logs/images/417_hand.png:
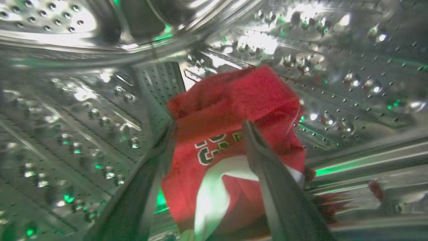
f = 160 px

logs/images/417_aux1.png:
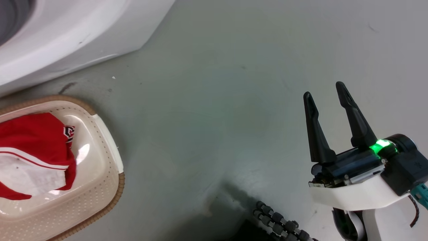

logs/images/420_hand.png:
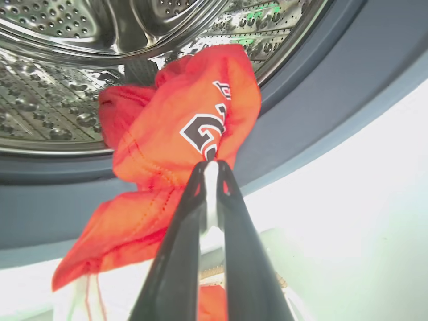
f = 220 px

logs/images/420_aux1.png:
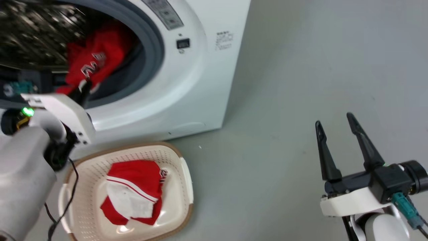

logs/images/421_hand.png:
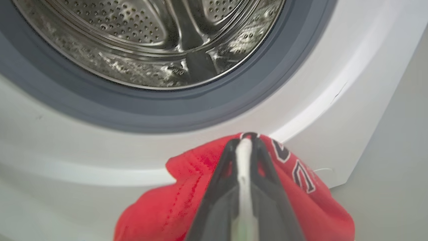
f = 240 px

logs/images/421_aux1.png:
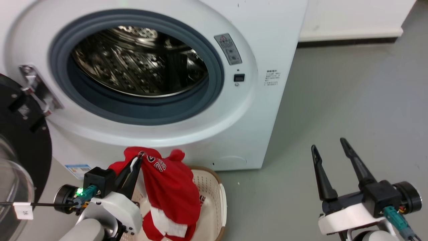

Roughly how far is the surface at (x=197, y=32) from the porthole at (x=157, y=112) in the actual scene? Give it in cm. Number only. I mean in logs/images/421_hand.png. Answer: 40.1
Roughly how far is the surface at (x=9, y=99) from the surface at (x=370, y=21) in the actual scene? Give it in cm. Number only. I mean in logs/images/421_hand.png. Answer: 39.8
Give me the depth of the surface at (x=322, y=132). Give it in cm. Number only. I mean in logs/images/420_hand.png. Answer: 17.0
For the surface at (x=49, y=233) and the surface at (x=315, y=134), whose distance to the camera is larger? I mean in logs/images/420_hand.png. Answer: surface at (x=315, y=134)
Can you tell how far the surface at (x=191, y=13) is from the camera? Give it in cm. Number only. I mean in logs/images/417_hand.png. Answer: 26.0
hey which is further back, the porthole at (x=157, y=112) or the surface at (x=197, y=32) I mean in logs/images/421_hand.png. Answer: surface at (x=197, y=32)
